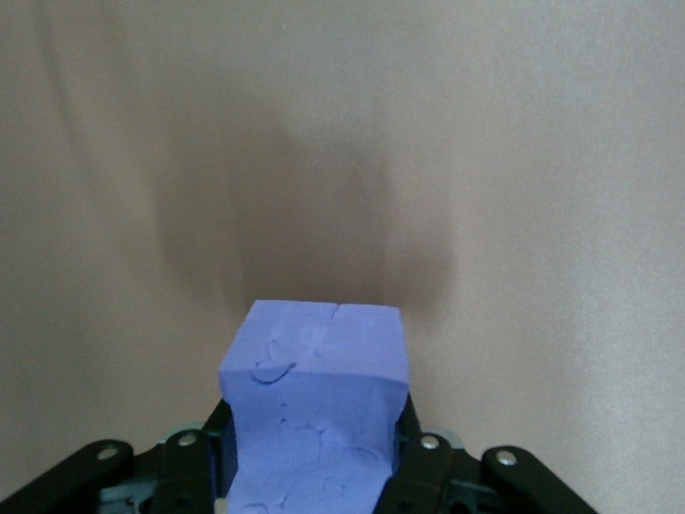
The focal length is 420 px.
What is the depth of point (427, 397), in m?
0.207
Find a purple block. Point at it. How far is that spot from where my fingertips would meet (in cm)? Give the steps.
Where the fingertips would meet: pixel (319, 418), depth ≈ 16.4 cm
Purple block: pixel (315, 374), depth ≈ 12.3 cm
Ahead = object depth − fingertip depth = 12.3 − 16.4 = -4.1 cm
Right of the fingertips ≈ 0.1 cm
Down from the fingertips ≈ -2.9 cm
Total distance = √(ahead² + right² + down²) = √((-4.1)² + 0.1² + (-2.9)²) = 5.0 cm
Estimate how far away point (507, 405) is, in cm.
19.7
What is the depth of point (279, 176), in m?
0.207
